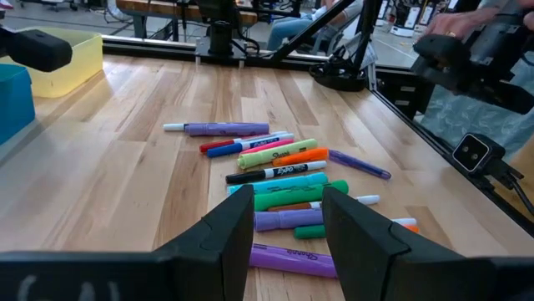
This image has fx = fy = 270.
1. To push the blue bin at (17, 109) aside, should the gripper travel along the left or right part of the frame?
Left
2. Suppose a robot drags the blue bin at (17, 109) a little to the right. Relative to the image, is that away from the centre or toward the centre?
Toward the centre
